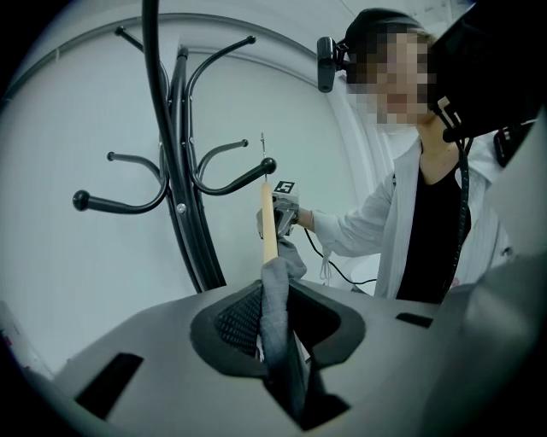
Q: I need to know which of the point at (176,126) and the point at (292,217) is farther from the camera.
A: point at (292,217)
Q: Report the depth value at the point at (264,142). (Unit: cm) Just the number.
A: 73.1
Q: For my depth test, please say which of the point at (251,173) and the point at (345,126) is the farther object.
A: point at (345,126)
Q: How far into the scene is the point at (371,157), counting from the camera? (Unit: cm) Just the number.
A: 179.2
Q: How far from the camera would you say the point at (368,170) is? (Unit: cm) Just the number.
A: 128.4
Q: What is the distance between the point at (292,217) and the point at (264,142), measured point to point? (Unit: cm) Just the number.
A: 60.3
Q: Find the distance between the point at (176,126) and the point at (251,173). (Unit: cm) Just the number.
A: 13.3
